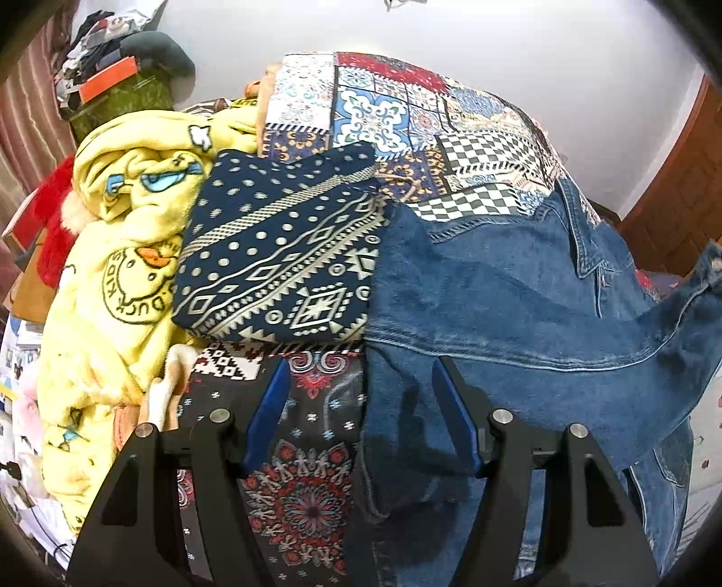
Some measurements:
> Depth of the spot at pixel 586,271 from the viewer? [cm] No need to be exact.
22 cm.
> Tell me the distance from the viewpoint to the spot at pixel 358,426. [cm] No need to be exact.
17 cm.
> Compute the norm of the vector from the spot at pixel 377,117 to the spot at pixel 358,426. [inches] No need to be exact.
17 in.
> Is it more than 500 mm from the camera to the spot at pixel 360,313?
No.
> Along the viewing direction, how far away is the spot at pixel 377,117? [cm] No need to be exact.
40 cm.
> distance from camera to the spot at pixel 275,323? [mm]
188 mm.
